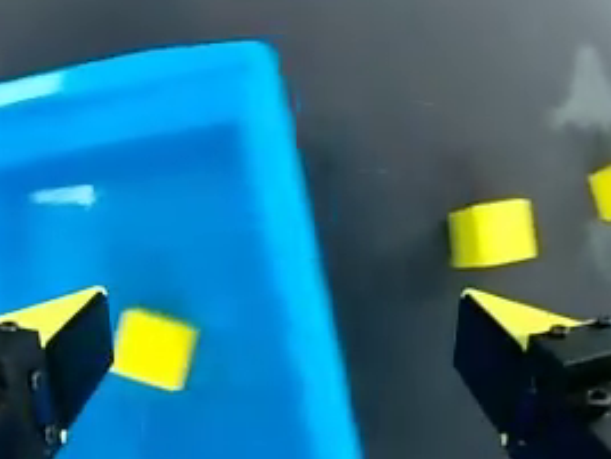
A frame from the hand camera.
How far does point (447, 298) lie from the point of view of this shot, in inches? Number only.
9.7

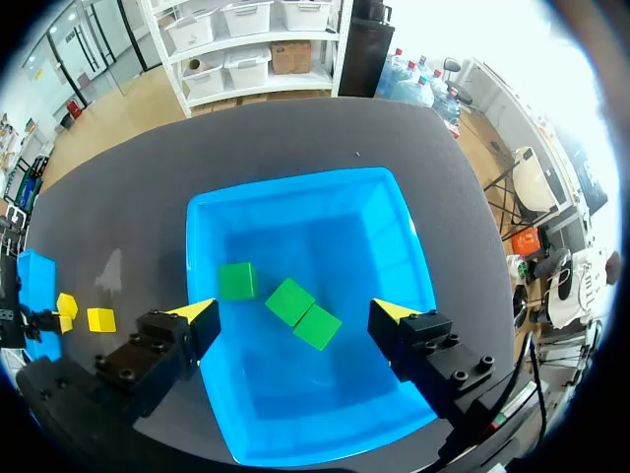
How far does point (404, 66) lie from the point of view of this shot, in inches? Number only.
37.4

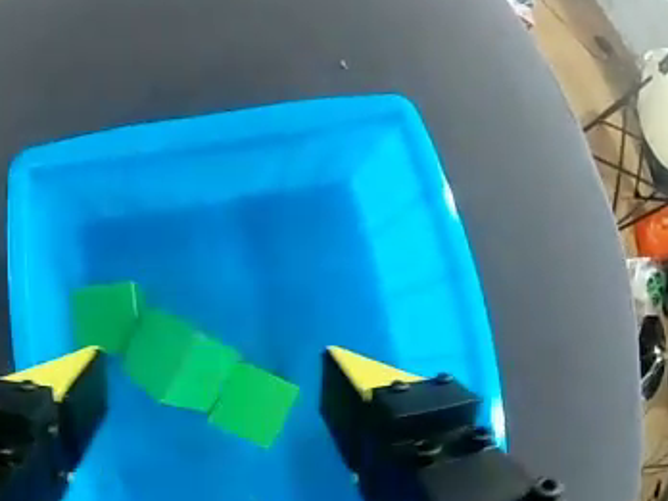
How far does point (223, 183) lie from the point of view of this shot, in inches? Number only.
7.0

